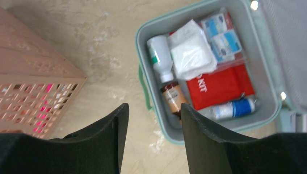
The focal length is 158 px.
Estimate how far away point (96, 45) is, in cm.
41.3
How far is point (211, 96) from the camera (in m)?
0.345
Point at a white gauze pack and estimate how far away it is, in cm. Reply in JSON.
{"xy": [192, 51], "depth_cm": 32.6}
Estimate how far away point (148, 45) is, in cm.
34.4
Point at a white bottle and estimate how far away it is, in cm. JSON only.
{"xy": [159, 54], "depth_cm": 33.8}
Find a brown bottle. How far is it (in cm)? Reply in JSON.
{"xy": [174, 96], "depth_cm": 33.6}
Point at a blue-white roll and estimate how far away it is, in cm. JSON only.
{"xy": [235, 109], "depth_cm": 33.0}
